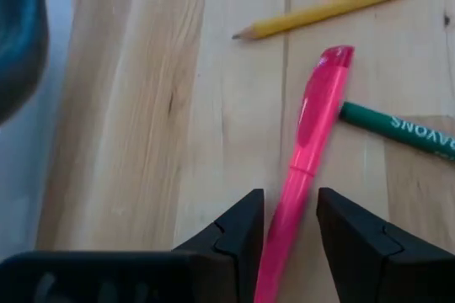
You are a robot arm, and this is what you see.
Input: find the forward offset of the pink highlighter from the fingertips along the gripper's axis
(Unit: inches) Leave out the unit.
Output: 0.6
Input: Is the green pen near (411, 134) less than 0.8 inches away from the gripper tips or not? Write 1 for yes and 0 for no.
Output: 0
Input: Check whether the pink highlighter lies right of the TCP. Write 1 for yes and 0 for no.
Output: 1
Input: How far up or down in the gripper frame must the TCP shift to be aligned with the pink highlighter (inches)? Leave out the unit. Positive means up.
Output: 1.6
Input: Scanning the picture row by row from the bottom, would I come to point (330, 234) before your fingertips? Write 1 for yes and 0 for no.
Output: 1
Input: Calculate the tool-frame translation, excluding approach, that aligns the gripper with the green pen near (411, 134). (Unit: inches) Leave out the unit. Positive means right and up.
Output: 1.8, 1.0
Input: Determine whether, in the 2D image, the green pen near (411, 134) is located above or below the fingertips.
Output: above
